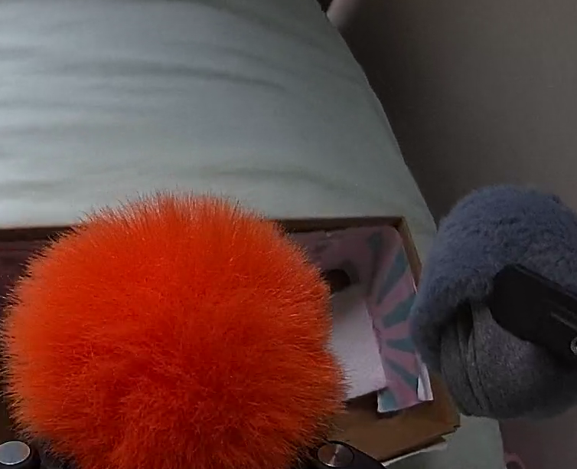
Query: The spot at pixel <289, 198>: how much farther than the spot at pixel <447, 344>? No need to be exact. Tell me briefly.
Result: by 30 centimeters
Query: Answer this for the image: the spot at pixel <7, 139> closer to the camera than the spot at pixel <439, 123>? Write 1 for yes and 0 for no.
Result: 1
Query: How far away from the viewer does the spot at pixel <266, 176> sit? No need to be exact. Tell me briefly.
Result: The depth is 45 centimeters.
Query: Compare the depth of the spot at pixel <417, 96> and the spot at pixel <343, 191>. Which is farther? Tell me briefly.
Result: The spot at pixel <417, 96> lies farther out.
